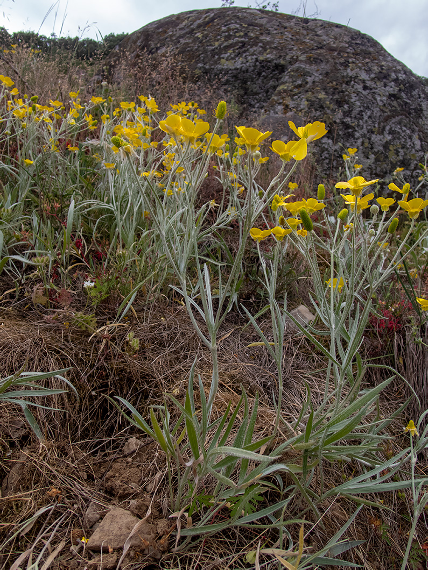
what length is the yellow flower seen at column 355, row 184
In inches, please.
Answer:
1.4 in
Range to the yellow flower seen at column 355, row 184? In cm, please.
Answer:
32.9 cm
